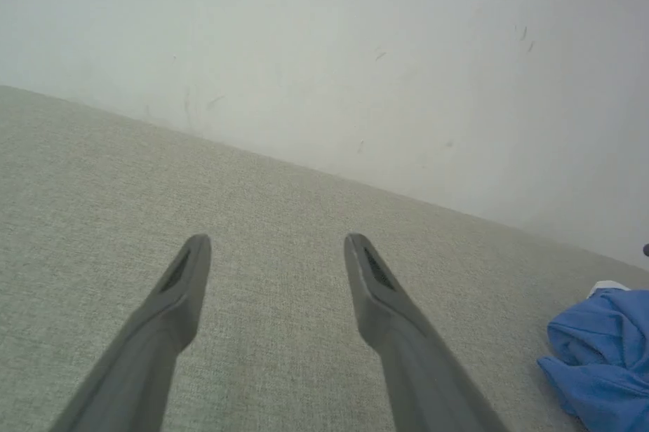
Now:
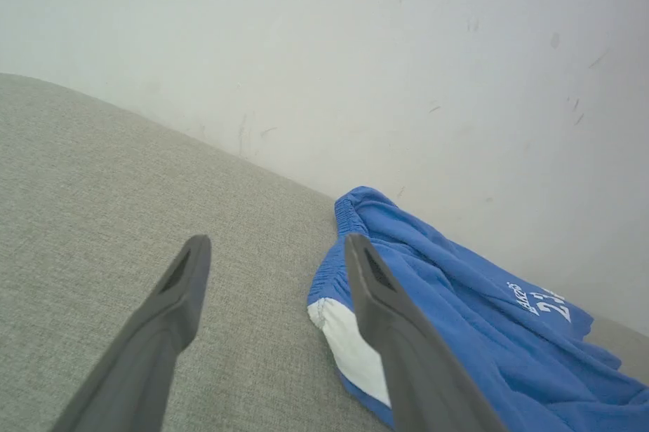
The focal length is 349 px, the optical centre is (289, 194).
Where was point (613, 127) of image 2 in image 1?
[564, 53]
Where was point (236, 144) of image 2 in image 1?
[184, 120]
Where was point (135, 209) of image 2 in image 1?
[48, 194]
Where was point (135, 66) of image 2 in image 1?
[64, 50]
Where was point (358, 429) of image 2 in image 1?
[284, 385]
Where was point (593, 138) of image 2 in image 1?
[545, 67]
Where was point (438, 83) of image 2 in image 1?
[380, 29]
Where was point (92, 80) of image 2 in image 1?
[23, 71]
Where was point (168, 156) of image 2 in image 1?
[94, 138]
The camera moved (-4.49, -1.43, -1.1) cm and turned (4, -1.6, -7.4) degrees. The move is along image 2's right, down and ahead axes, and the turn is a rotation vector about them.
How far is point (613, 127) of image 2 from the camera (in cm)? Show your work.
Same point in image 1: (564, 53)
Lens distortion: too large to triangulate
Depth ≈ 44.7 cm
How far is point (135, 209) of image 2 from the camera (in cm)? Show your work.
Same point in image 1: (48, 194)
Lens distortion: small
Corrected for the turn = (48, 194) rotated by (-4, 1.6, 7.4) degrees = (63, 188)
Parallax in x = 63 − 135 = -72 px
Pixels from centre = 63 − 289 = -226 px
Depth = (focal length × move right − pixels from centre × move ahead) / parallax = (349 × (-4.49) − (-226) × (-1.1)) / (-72) = (-1567.01 − 248.6) / (-72) = -1815.61 / (-72) = 25.2 cm
